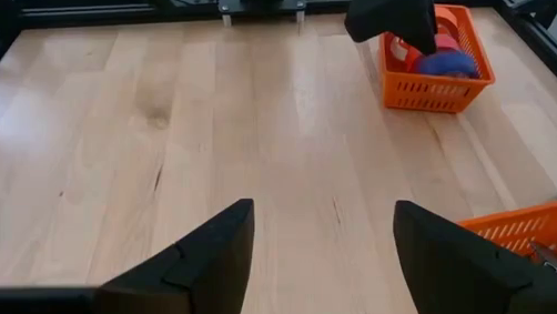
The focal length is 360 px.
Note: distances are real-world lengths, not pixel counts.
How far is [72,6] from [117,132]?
276 mm

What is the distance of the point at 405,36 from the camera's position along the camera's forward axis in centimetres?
32.2

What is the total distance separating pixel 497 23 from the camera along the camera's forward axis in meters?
0.516

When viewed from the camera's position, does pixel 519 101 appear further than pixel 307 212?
Yes

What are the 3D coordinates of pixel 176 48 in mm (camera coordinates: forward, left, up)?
(486, 135, 146)

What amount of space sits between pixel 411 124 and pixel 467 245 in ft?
1.108

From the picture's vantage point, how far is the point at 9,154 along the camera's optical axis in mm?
373

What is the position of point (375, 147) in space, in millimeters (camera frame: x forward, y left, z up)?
(369, -102, 10)

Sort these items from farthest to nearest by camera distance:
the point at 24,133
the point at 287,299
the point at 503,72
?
1. the point at 503,72
2. the point at 24,133
3. the point at 287,299

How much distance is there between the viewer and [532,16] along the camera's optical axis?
1.636 feet

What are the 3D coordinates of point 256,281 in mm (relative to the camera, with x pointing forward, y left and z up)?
(282, 16, -98)

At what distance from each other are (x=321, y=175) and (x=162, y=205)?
149 mm

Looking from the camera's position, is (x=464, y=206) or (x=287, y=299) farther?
(x=464, y=206)

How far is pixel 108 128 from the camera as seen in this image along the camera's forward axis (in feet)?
1.291

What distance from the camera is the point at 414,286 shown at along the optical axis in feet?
0.294

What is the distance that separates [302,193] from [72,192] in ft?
0.704

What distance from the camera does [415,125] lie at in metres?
0.386

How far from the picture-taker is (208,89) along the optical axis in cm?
43.2

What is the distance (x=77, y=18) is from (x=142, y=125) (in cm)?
24.8

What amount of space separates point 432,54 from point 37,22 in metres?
0.530

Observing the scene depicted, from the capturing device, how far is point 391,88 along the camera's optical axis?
37.8 cm

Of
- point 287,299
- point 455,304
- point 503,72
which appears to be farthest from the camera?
point 503,72

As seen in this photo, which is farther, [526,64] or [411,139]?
[526,64]
